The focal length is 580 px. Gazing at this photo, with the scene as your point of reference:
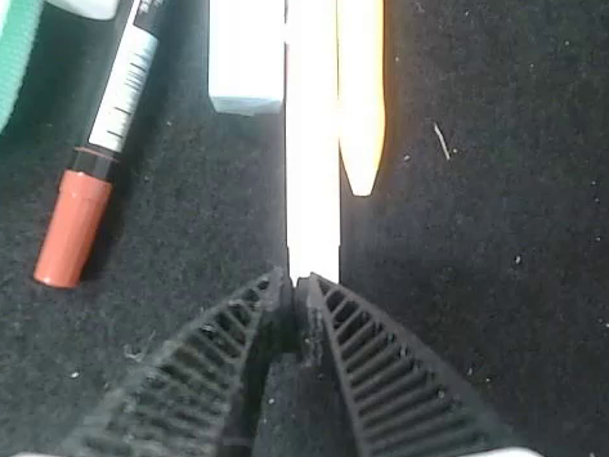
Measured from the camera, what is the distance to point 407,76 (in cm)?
14.5

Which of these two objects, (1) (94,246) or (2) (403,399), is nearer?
(2) (403,399)

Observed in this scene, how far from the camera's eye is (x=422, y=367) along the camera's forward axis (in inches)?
3.81

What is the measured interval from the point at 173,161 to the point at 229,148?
1.4 cm

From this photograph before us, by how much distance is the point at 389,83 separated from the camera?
14.4 centimetres

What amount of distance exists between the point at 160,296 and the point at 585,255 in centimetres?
10.4

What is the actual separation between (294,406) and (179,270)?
42mm

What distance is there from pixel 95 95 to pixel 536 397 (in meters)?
0.126

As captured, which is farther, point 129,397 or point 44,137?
point 44,137

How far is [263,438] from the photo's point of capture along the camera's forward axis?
13.9 centimetres

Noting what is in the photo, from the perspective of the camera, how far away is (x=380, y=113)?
5.46 inches

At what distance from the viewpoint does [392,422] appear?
88mm

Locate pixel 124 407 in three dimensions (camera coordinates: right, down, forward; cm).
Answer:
(-2.7, 2.7, 9.2)

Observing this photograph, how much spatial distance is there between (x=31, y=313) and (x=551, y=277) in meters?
0.124

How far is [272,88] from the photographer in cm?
13.0

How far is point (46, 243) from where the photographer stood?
13.5 centimetres

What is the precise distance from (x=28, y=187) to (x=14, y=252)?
0.051 ft

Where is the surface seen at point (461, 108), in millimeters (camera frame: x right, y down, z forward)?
(39, -30, 144)

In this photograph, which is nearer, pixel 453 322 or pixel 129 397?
pixel 129 397

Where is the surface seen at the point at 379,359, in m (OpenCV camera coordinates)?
(0.013, 0.022, 0.099)

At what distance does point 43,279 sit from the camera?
13.4 cm
